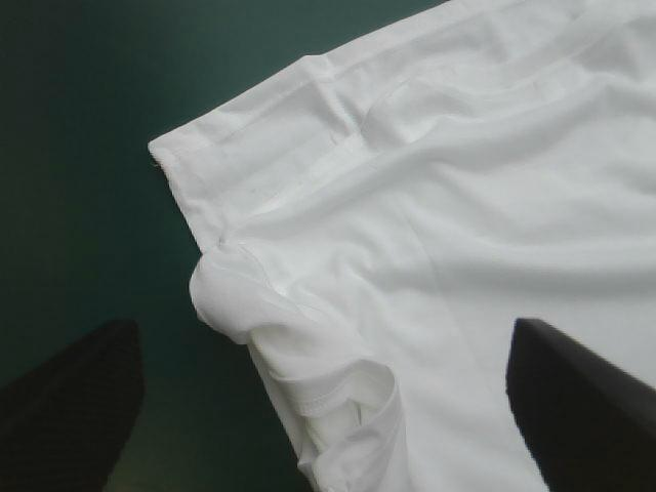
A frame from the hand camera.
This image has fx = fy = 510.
point [643, 105] z distance from camera (cm)	35.1
point [90, 301] z-depth (cm)	32.5
distance camera to point [145, 228] (cm)	33.7
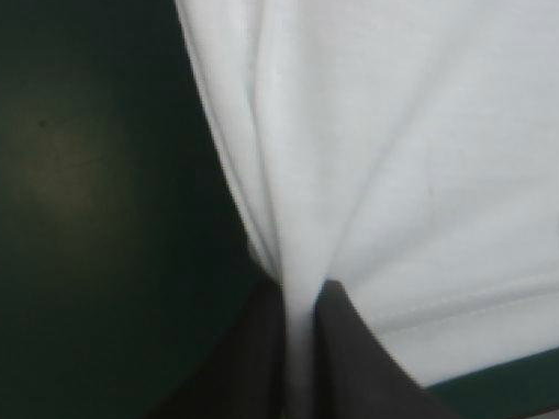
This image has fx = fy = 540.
point [111, 233] z distance from camera (cm)	18.7
point [253, 317] z-depth (cm)	9.9
distance camera to point [489, 57] (cm)	17.2
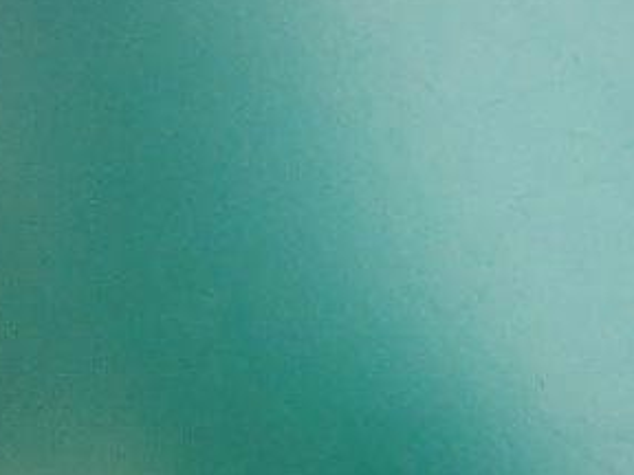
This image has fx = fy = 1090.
point [89, 51] z distance from camera (cm)	36.0
point [16, 458] z-depth (cm)	34.3
distance camera to point [117, 427] (cm)	34.0
